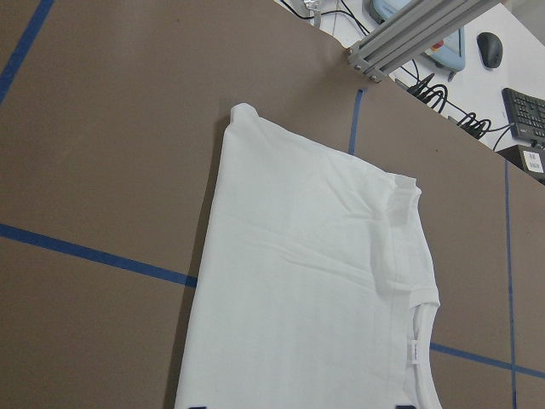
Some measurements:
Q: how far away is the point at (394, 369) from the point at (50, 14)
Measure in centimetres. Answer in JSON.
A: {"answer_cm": 55.6}
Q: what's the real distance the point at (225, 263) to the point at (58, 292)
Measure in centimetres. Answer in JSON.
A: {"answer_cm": 15.6}
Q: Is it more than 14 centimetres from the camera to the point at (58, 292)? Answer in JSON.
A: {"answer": true}
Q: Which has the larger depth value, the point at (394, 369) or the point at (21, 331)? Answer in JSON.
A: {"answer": "point at (394, 369)"}
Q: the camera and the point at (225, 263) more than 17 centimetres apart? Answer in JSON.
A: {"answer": true}
